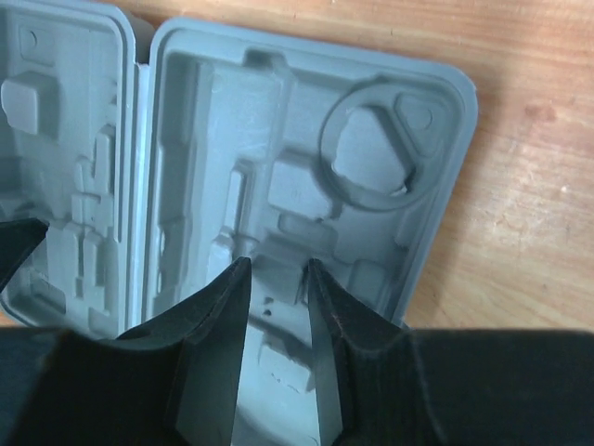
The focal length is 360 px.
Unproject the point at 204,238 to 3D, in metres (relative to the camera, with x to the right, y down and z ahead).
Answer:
(-0.044, 0.009, 0.178)

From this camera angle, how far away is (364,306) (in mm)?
95

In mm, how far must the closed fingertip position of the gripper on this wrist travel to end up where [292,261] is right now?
10

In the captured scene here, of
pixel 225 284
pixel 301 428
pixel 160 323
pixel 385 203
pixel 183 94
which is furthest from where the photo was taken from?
pixel 301 428

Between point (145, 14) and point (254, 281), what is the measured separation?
136 mm

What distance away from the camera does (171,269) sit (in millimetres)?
187

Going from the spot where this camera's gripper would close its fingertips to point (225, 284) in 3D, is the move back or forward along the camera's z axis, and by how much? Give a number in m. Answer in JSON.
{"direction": "back", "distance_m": 0.038}

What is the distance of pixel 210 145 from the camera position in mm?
164

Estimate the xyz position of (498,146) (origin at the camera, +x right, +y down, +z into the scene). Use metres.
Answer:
(0.070, -0.025, 0.123)

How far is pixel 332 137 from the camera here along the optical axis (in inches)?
5.39

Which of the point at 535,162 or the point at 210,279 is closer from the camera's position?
the point at 535,162

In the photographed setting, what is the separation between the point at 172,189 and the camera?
0.173m

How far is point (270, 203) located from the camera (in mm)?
152

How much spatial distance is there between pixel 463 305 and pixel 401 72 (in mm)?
91

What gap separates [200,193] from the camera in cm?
17.3

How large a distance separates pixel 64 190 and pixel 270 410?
6.72 inches

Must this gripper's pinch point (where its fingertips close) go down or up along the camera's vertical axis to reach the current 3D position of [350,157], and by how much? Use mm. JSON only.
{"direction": "up", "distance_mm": 42}

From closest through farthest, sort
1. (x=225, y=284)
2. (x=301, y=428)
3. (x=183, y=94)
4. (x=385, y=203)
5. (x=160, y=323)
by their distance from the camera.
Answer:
(x=160, y=323) < (x=225, y=284) < (x=385, y=203) < (x=183, y=94) < (x=301, y=428)

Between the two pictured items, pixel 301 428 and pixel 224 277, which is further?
pixel 301 428

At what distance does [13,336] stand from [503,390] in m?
0.044

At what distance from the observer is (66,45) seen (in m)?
0.180

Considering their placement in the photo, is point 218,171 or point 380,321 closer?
point 380,321

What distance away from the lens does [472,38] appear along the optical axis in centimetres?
11.8

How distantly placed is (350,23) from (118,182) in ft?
0.420

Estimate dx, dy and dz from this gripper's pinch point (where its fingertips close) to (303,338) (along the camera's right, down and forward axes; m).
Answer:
(0.011, 0.036, 0.021)

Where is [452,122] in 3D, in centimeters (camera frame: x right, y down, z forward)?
(5.0, -3.1, 11.4)

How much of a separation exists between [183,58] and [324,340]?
0.131 m
